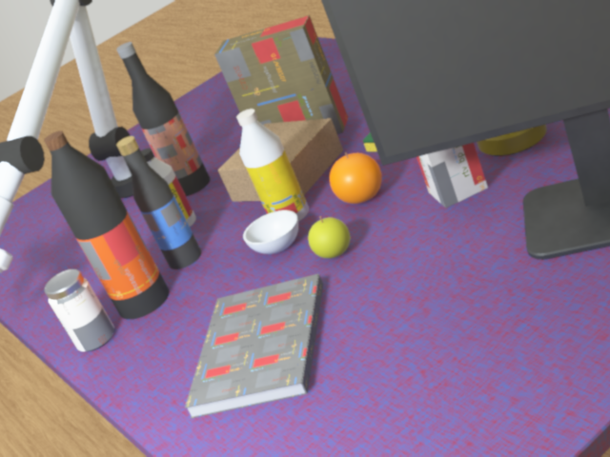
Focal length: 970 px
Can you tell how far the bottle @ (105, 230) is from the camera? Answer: Its depth is about 1.43 m.
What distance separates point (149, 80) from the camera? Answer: 1.74 m or so.
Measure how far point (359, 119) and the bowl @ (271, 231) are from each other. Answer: 0.38 m or so.
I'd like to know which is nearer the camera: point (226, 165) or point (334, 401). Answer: Point (334, 401) is nearer the lens.
